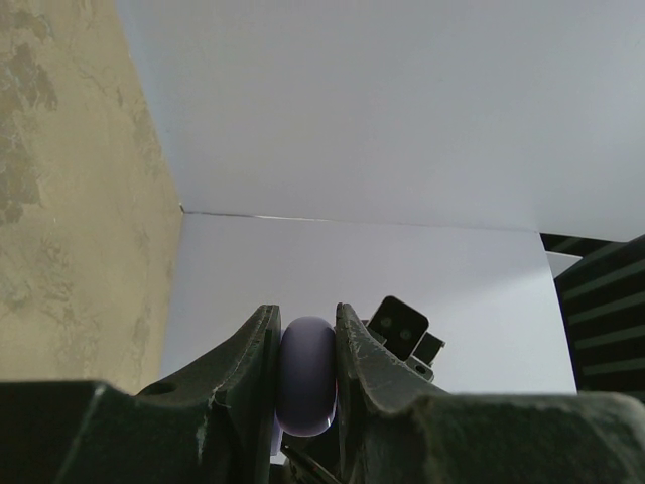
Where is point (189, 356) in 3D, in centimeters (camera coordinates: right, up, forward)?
(-27.0, -21.8, 76.7)

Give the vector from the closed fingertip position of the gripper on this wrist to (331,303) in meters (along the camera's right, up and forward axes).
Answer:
(0.016, -0.103, 0.722)

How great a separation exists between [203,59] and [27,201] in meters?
0.339

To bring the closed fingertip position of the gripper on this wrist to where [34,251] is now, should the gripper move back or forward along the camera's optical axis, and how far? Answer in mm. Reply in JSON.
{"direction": "forward", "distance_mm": 167}

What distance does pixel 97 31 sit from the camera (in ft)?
1.329

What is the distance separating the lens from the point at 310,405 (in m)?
0.121

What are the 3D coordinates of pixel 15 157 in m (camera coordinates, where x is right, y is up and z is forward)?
(-0.230, 0.064, 0.285)

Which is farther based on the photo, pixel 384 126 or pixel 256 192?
pixel 256 192

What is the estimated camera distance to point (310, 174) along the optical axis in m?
0.801

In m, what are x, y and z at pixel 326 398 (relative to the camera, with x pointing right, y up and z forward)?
(0.000, -0.048, 0.123)

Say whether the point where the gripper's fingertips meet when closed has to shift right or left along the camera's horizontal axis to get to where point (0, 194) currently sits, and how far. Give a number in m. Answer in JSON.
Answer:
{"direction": "left", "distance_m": 0.222}

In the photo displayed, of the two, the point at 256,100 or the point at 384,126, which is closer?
the point at 256,100

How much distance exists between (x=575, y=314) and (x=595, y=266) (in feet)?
1.025

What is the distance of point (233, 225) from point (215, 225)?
4.1cm

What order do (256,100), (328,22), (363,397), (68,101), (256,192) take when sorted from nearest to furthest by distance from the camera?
(363,397), (68,101), (328,22), (256,100), (256,192)

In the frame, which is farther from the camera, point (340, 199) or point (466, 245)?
point (466, 245)

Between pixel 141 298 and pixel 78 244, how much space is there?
0.231m

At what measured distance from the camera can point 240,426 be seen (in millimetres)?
74

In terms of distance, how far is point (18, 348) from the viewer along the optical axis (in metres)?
0.300

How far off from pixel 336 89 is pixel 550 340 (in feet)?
2.555

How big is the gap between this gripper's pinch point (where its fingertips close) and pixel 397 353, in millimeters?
185

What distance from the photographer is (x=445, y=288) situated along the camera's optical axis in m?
0.939

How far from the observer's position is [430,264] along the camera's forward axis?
959 millimetres

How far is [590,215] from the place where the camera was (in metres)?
0.993

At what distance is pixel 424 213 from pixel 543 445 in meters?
0.950

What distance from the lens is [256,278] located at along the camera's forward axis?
866mm

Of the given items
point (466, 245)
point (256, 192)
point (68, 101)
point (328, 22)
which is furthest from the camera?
point (466, 245)
